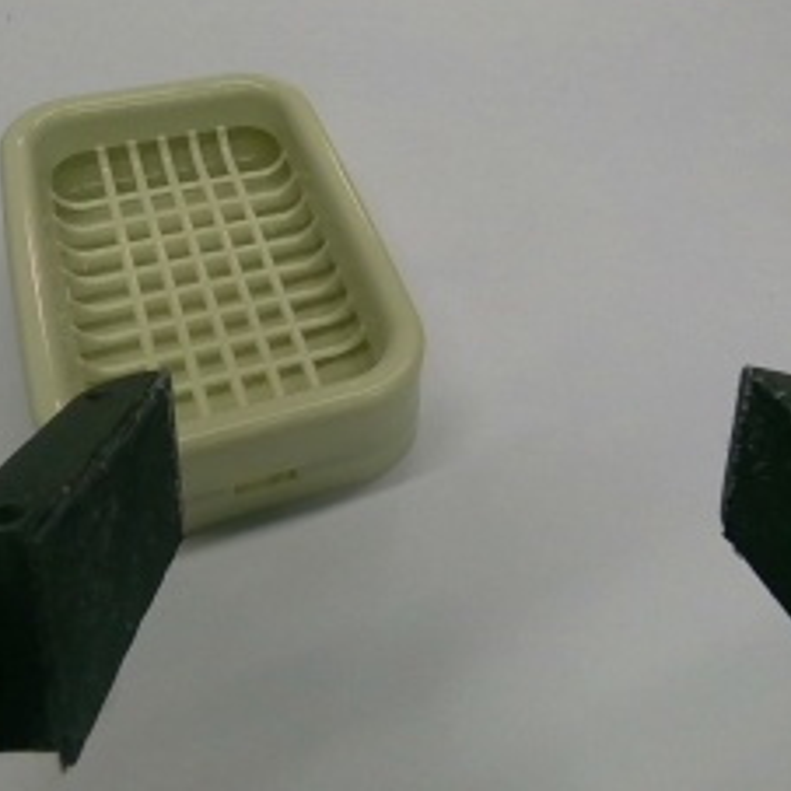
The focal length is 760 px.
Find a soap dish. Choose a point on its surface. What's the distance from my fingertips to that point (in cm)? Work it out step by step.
Where the fingertips would meet: at (439, 421), depth ≈ 11.4 cm
Soap dish: at (201, 285), depth ≈ 19.3 cm
Forward = object depth − fingertip depth = 19.3 − 11.4 = 7.9 cm
Right of the fingertips ≈ -5.4 cm
Down from the fingertips ≈ -2.9 cm
Straight-line distance = √(forward² + right² + down²) = √(7.9² + (-5.4)² + (-2.9)²) = 10.0 cm
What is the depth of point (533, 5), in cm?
32.0
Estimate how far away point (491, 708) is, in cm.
15.4
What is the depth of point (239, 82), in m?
0.221
